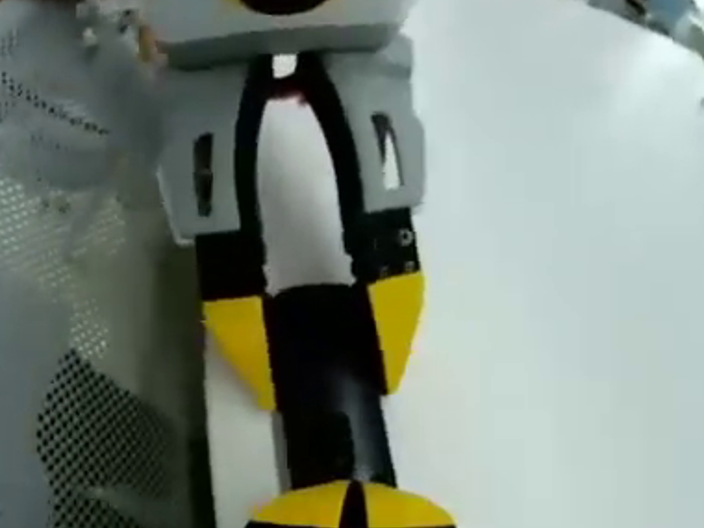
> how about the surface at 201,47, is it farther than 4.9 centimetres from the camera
Yes.
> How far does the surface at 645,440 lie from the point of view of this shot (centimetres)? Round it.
14 centimetres.
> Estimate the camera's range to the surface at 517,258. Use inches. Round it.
8 inches.
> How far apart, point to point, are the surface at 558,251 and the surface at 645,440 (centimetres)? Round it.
11 centimetres.
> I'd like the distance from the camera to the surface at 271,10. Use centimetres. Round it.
8 centimetres.
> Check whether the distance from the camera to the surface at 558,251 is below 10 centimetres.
No.
